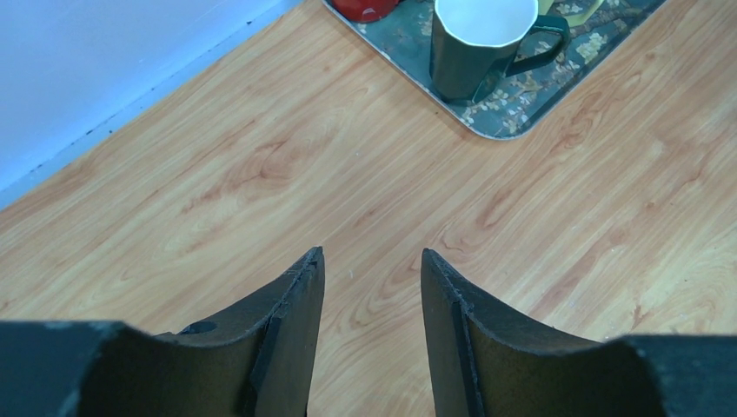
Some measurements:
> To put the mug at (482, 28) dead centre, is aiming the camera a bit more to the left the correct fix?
no
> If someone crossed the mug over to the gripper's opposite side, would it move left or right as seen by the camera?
left
